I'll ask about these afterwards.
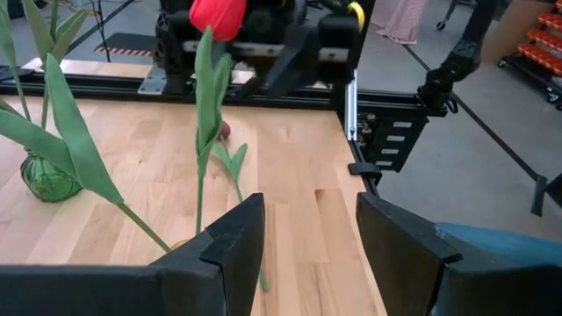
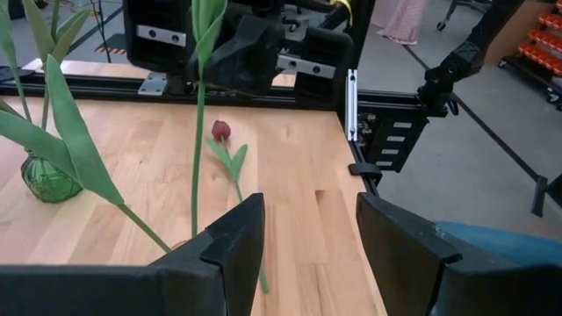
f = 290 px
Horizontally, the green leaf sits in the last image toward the left.
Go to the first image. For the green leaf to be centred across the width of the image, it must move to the right.
